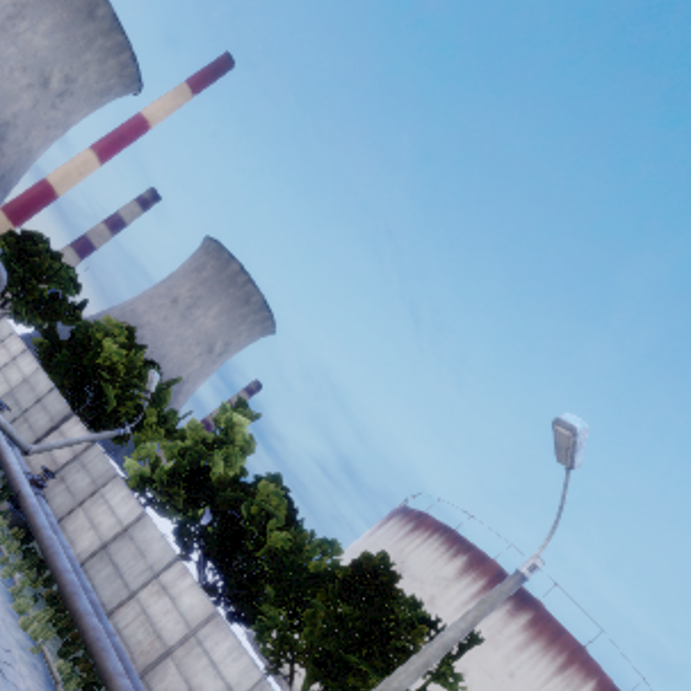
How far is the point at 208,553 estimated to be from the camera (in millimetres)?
30247

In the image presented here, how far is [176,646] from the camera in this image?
19252 millimetres

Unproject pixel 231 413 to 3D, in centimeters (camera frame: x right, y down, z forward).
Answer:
(-582, 359, 3587)

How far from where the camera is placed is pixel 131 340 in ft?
127

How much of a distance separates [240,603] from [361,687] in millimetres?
11096

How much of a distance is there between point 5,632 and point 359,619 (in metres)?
8.84

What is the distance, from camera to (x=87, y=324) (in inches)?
1485

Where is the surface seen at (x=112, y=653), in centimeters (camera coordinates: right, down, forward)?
(-571, 752, 1628)

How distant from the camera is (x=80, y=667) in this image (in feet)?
57.6

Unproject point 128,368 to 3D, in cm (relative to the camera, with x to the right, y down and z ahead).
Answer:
(-1132, 136, 3706)

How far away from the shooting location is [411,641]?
1894 cm

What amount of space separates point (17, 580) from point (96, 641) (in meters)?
3.35

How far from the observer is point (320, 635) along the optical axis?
1944cm

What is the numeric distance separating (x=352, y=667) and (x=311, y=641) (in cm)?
132

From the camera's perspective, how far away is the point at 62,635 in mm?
18051

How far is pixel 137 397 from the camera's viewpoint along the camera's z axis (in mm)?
36332
